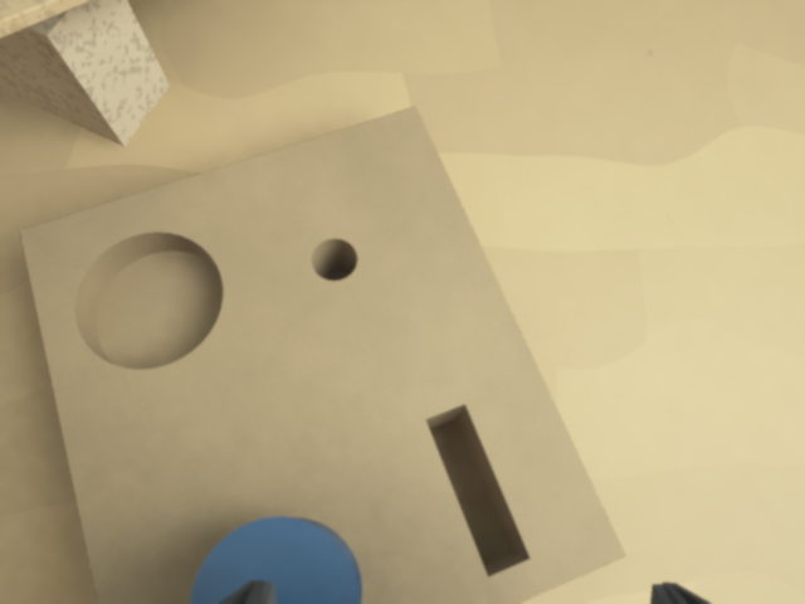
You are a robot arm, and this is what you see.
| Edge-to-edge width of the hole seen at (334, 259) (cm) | 1.5 |
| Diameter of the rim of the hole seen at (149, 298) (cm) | 4.6 |
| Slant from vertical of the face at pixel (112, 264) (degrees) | 0 |
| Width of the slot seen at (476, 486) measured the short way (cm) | 1.3 |
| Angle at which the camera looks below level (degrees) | 71 |
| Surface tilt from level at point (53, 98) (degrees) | 90 |
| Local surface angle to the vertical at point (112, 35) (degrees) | 0 |
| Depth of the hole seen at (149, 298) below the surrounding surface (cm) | 1.5 |
